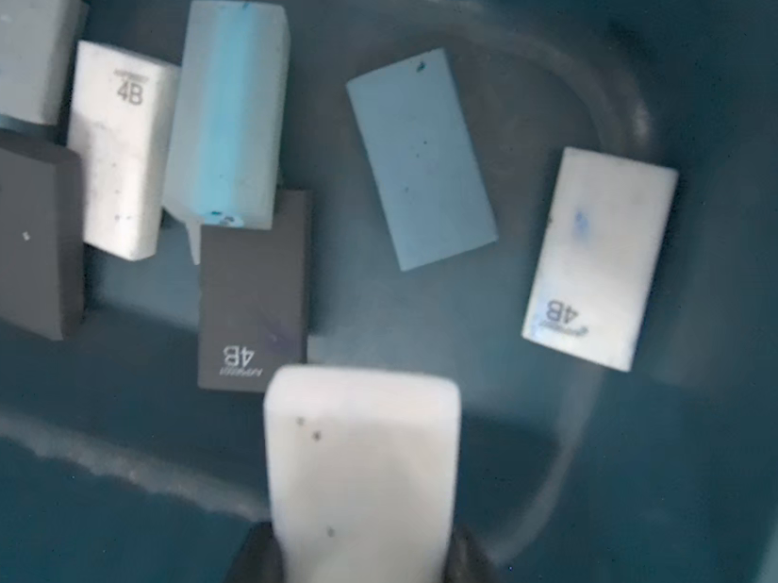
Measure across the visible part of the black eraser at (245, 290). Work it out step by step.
Physical size ≈ 2.5 cm
Edge pixels: (199, 289), (308, 292)
Apparent size = √((308 − 199)² + (292 − 289)²) = 109 px
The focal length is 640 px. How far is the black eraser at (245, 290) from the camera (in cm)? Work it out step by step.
Distance = focal length × physical size ÷ apparent size = 640 × 2.5 ÷ 109 = 14.7 cm
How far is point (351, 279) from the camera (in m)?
0.163
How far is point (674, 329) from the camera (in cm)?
13.7
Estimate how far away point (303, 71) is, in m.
0.159
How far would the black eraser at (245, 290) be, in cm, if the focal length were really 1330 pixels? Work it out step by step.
Distance = focal length × physical size ÷ apparent size = 1330 × 2.5 ÷ 109 = 30.5 cm
